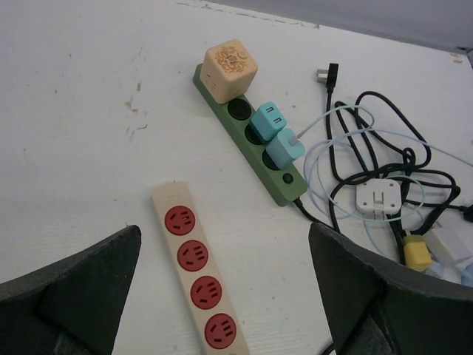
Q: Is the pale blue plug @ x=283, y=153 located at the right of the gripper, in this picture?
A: Yes.
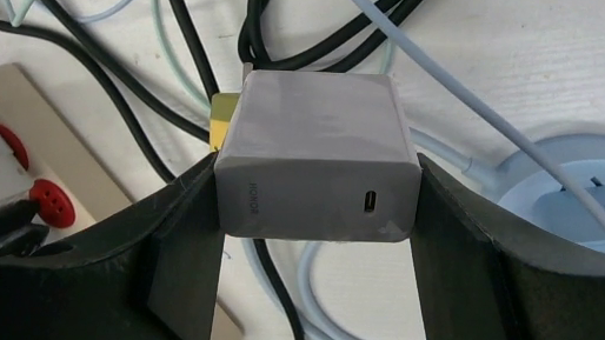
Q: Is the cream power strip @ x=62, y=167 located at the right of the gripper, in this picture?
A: No.
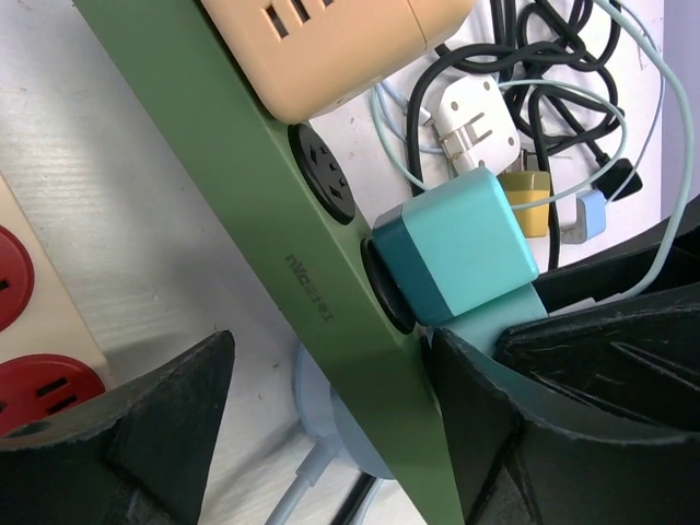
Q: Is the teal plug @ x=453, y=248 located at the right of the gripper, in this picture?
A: Yes.
